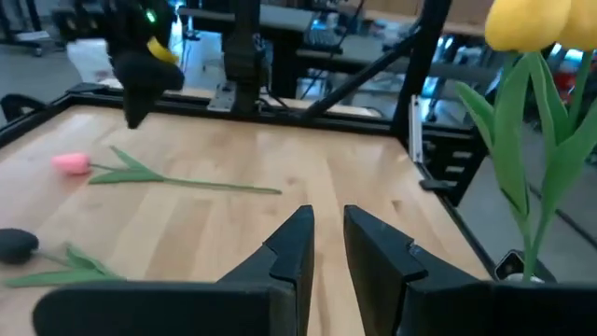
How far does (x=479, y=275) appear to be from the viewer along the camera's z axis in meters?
0.397

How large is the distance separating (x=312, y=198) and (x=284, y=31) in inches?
32.77

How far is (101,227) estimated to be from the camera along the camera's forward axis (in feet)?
1.239

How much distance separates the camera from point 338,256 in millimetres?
394

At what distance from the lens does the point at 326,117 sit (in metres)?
0.753

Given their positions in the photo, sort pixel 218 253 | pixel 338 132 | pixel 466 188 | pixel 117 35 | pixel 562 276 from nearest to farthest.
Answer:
pixel 117 35, pixel 218 253, pixel 338 132, pixel 466 188, pixel 562 276

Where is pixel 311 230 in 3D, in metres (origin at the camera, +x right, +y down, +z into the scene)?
(0.003, 0.017, 0.085)

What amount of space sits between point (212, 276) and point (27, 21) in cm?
503.1

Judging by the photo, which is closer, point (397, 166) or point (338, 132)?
point (397, 166)

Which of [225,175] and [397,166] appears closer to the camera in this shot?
[225,175]

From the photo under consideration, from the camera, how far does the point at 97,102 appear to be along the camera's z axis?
2.170 ft

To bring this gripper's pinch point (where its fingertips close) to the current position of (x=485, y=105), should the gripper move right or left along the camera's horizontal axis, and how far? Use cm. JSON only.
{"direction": "right", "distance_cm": 11.0}

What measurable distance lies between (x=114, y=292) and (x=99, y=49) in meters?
2.517

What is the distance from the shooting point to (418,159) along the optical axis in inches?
25.76

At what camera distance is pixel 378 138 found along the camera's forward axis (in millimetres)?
727

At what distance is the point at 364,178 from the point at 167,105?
0.465 meters

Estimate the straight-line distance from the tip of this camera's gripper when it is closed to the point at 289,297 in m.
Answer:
0.060

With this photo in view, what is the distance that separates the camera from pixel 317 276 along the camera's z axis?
1.185 ft

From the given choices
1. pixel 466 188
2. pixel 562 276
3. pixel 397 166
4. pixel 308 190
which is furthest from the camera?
pixel 562 276

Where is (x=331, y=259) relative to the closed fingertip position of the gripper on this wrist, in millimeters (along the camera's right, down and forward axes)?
(29, 94, 278)

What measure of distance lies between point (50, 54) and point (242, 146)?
4414mm

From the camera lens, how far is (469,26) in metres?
2.340

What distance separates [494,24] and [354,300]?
291mm

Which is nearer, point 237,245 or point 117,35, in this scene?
point 117,35

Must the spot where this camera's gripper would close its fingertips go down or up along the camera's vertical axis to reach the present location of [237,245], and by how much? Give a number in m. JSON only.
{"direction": "down", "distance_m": 0.076}

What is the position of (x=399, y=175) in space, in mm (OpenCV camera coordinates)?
(194, 8, 595)

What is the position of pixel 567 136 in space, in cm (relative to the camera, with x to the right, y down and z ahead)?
(15.7, -2.0, 17.6)
